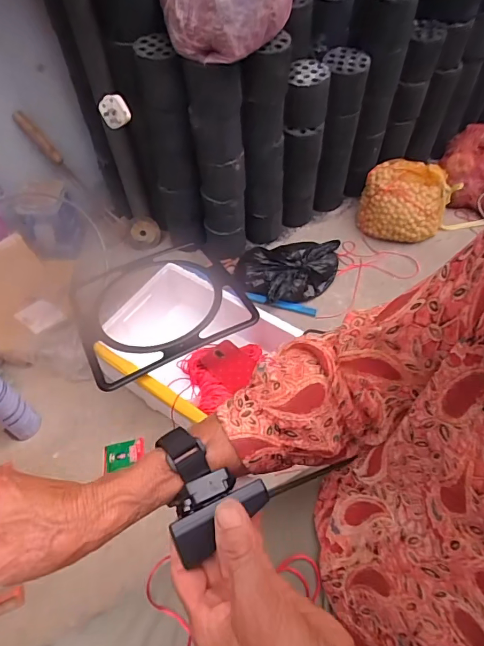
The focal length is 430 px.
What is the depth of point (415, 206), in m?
1.04
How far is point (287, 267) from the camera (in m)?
0.99
